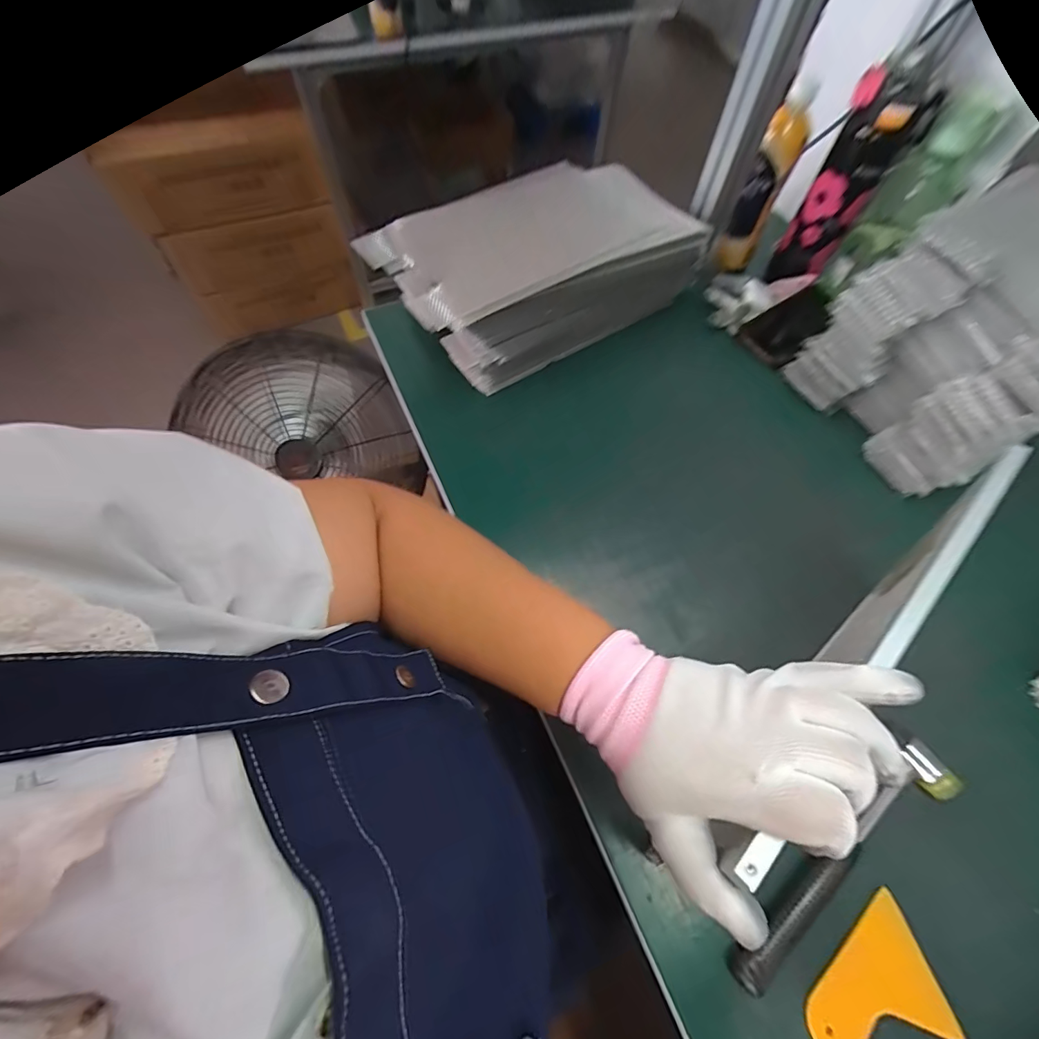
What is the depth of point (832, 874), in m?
0.345
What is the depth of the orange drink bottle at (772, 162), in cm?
64.3
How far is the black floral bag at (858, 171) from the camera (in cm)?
60.4
